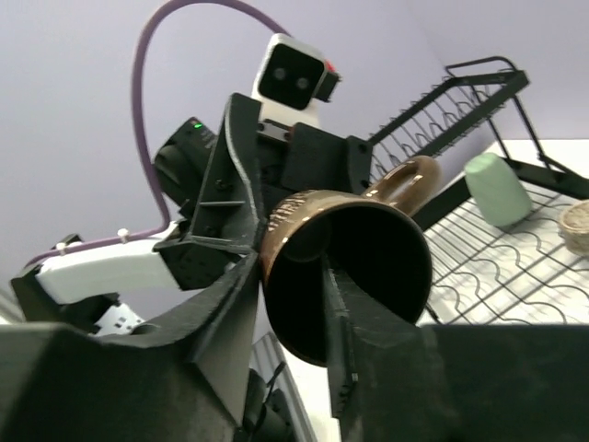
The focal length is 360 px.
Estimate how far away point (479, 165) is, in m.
0.566
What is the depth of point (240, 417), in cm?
11.4
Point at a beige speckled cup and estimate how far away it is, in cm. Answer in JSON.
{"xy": [576, 223], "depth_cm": 44.9}
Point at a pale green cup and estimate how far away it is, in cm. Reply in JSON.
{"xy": [497, 190], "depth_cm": 56.2}
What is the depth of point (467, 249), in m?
0.616
